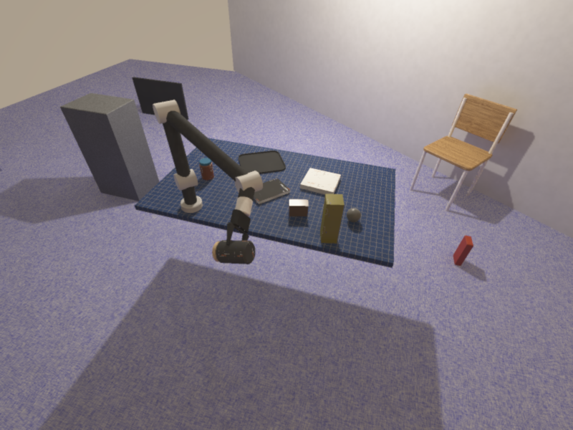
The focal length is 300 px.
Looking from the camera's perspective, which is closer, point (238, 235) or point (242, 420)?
point (242, 420)

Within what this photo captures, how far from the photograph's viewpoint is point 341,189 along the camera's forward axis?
63.59 inches

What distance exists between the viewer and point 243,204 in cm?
109.5

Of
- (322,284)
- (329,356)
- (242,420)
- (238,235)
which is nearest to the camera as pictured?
(242,420)

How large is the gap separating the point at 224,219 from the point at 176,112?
50.5 cm

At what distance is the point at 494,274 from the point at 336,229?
164.6 centimetres

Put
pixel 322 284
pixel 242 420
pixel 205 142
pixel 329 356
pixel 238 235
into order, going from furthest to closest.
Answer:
pixel 238 235, pixel 322 284, pixel 329 356, pixel 242 420, pixel 205 142

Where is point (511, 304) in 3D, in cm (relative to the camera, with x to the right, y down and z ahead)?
(150.2, 59.9, 199.9)

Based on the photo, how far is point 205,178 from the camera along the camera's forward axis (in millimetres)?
1632

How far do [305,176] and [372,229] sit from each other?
0.481 meters

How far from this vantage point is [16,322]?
1.815 meters

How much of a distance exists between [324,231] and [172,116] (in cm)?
76.1

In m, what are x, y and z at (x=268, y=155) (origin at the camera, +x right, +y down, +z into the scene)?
(-0.113, -0.371, 1.860)

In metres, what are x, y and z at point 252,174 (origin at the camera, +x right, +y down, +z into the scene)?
(-0.129, -0.154, 1.141)

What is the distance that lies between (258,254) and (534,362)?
1.814 meters

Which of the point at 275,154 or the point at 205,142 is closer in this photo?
the point at 205,142

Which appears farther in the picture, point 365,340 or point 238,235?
point 238,235

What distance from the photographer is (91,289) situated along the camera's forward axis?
200.6 cm

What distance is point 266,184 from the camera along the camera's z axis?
1.599 metres

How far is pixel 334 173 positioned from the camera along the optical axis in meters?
1.678

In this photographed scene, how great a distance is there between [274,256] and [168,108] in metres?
1.364

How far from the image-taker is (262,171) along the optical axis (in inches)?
67.73

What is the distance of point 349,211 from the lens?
4.580ft
